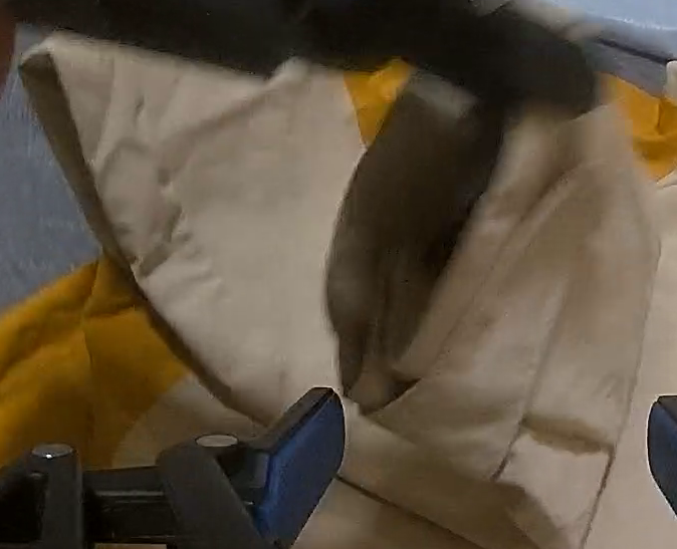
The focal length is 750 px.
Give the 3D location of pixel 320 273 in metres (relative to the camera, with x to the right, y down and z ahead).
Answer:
(-0.008, 0.000, 0.324)

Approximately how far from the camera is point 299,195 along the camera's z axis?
1.167 ft

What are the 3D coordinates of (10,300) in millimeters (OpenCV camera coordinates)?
(-166, 15, 351)

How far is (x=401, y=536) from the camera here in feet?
0.819

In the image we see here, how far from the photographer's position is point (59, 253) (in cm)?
37.4

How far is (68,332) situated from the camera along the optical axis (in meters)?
0.313

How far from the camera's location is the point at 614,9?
1.725 feet

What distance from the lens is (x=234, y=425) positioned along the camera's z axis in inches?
11.40

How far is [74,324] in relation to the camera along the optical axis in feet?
1.033

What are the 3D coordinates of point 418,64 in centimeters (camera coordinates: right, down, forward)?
(1.3, -3.6, 12.6)

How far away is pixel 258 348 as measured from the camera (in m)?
0.294

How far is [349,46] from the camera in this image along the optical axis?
0.127 metres
